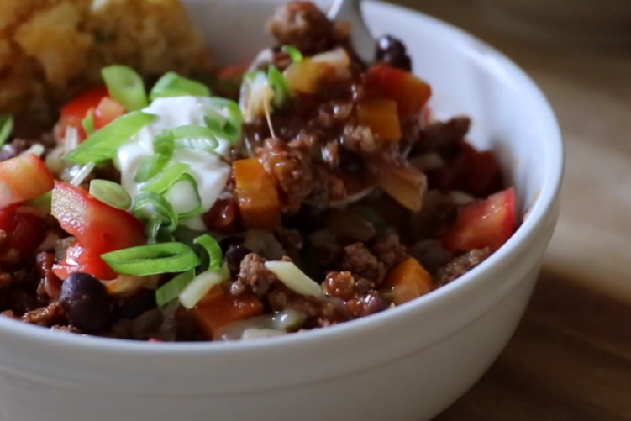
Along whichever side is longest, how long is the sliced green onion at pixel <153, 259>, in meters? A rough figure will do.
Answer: I'd put the sliced green onion at pixel <153, 259> at 0.02 metres.
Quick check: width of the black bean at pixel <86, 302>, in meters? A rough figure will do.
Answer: Roughly 0.01 metres.
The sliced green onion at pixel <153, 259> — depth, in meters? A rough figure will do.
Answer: Around 0.28 metres.
